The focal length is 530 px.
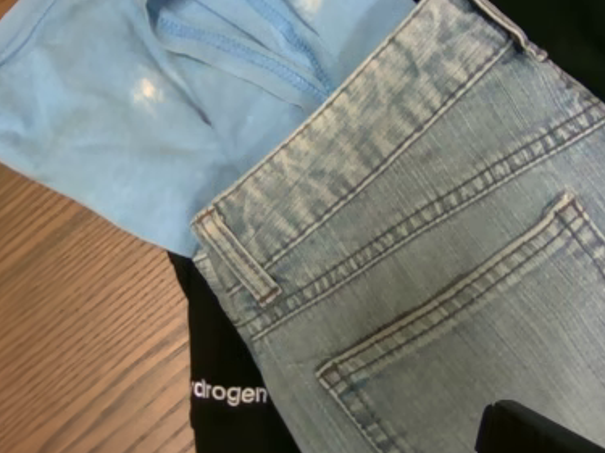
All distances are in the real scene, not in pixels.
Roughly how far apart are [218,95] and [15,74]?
0.408ft

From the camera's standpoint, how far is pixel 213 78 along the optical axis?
25.2 centimetres

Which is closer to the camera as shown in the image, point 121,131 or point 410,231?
point 410,231

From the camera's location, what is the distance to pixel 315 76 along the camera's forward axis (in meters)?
0.255

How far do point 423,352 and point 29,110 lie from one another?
23.8 centimetres

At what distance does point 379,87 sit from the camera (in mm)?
235

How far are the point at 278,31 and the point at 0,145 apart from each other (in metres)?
0.161

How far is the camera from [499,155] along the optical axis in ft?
0.768

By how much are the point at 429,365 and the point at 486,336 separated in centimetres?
2.7

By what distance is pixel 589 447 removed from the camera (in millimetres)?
77

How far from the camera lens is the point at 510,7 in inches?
10.55

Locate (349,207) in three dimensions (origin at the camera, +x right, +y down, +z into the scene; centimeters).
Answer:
(2.0, -0.9, 23.8)

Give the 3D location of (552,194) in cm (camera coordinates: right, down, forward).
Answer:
(10.3, -1.3, 23.3)

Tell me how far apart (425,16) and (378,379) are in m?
0.158

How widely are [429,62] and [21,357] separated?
0.255 m

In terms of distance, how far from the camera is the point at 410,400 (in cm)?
23.8

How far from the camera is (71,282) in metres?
0.275

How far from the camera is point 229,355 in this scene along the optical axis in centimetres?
25.9

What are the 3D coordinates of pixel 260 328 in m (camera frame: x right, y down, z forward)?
(-0.020, 0.048, 0.244)

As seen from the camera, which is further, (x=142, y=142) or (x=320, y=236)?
(x=142, y=142)

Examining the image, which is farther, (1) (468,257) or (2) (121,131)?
(2) (121,131)
